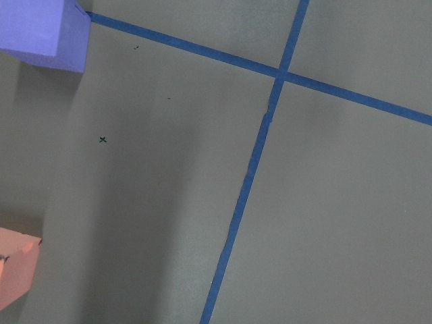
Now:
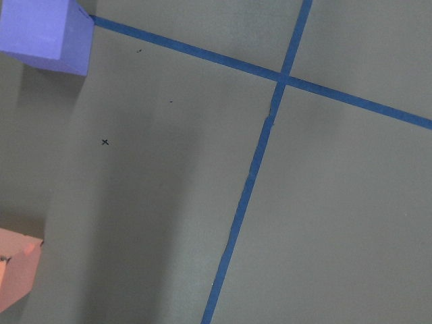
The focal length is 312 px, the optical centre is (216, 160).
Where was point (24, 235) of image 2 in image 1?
[22, 233]
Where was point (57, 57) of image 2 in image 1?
[53, 54]
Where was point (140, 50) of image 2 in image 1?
[137, 46]
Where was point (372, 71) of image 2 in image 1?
[371, 66]
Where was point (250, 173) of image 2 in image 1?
[248, 170]
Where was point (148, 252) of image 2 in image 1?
[146, 250]
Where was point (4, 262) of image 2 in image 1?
[2, 261]
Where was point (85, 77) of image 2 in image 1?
[82, 74]
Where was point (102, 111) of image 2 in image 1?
[99, 109]
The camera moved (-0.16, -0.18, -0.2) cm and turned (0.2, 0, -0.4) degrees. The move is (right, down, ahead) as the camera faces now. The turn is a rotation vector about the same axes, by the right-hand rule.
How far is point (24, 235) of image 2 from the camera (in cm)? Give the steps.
In image 1: (22, 233)
Lens distortion: small
Without the rotation = (22, 233) rotated by (-0.2, 0, 0.4) degrees = (21, 233)
Disparity in x = 21 − 24 = -3 px, too small to triangulate
Estimated depth ≈ 34.3 cm
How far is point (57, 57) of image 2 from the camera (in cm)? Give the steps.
In image 1: (53, 54)
Lens distortion: small
Without the rotation = (53, 54) rotated by (-0.2, 0, 0.4) degrees = (54, 54)
Disparity in x = 54 − 57 = -3 px, too small to triangulate
Estimated depth ≈ 28.0 cm
